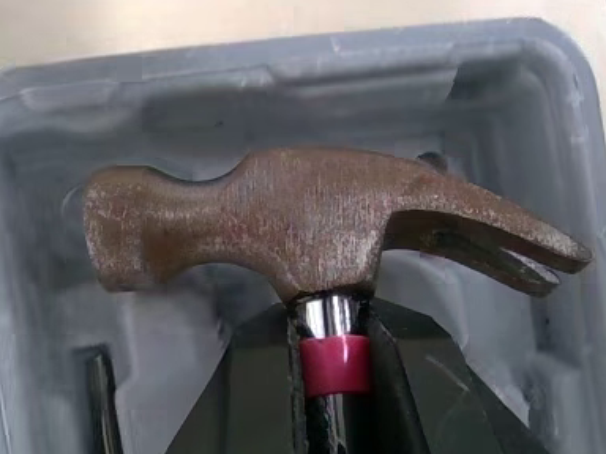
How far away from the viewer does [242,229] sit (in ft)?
0.300

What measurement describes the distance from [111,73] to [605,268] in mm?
98

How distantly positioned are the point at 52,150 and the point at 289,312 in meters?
0.050

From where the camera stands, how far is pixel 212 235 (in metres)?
0.091

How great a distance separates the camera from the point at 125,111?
106 millimetres

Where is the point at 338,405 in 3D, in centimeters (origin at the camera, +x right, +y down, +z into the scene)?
(0.5, 2.4, 8.4)

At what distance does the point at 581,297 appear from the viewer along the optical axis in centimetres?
12.2

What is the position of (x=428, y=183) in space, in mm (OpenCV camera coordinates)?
(18, -6, 92)

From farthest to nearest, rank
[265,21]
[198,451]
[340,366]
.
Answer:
[265,21]
[340,366]
[198,451]

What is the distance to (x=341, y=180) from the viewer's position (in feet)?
0.305

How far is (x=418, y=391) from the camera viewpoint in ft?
0.237

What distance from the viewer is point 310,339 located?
8.8cm

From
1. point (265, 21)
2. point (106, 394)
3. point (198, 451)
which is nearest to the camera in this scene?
point (198, 451)

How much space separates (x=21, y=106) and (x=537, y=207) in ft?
0.321

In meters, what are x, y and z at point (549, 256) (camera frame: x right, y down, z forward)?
(0.036, 0.004, 0.091)

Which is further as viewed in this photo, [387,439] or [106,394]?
[106,394]

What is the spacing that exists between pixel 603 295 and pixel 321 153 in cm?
6.5

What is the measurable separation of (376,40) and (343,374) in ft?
0.197

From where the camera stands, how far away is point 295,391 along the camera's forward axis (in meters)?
0.074

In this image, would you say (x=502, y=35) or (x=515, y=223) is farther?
(x=502, y=35)

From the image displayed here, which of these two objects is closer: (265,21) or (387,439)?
(387,439)

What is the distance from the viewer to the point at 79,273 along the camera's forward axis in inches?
4.21
